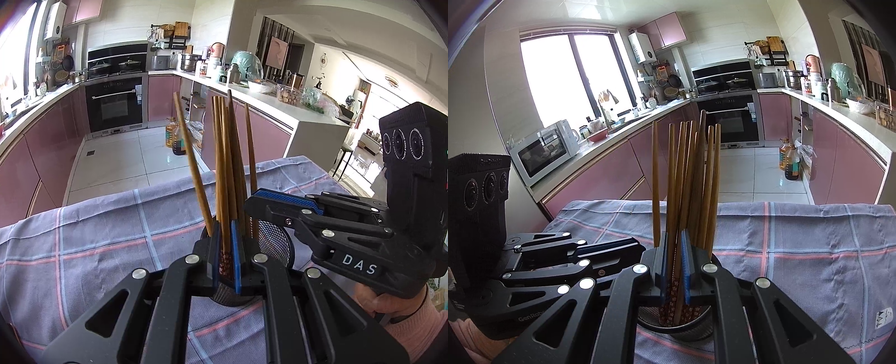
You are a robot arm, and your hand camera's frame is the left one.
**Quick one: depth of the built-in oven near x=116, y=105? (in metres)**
1.712 metres

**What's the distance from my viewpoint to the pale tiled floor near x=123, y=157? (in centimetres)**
157.0 centimetres

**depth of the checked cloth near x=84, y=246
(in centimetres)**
18.5 centimetres

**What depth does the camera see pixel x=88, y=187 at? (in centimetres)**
116.3 centimetres

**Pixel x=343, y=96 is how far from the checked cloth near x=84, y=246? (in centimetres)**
665.4 centimetres

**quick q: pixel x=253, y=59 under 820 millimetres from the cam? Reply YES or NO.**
NO

